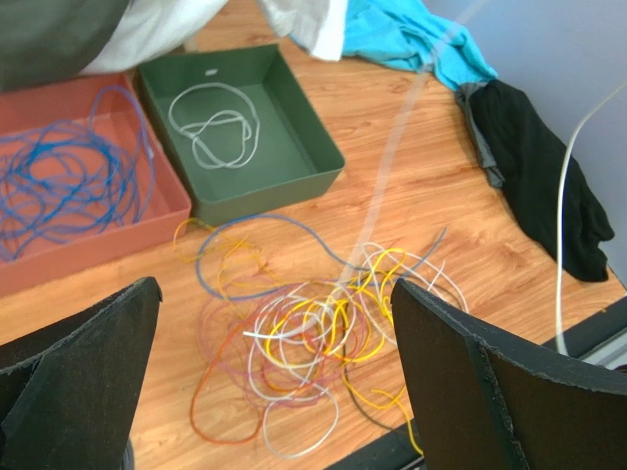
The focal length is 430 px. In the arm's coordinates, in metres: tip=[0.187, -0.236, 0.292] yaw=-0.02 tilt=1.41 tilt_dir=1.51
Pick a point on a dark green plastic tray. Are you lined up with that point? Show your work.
Dark green plastic tray: pixel (313, 164)
Spot straight below the gripper: (191, 410)
Gap right in the picture ~ 0.120 m
Gap up in the picture ~ 0.304 m
Picture right, in the arm's axes = (cos(yaw), sin(yaw)) = (cos(-0.02), sin(-0.02)) = (1.000, -0.020)
Picture up, in the arm's axes = (-sin(yaw), cos(yaw)) = (0.020, 1.000)
Move = gap right * picture right + gap up * picture up = 0.120 * (1.000, -0.020) + 0.304 * (0.020, 1.000) = (0.126, 0.302) m
Target = tip + move = (0.187, -0.236) + (0.126, 0.302) = (0.313, 0.066) m
Distance to move = sqrt(0.126**2 + 0.302**2) = 0.327 m
Lined up (within 0.02 m)? 0.327 >= 0.02, so no
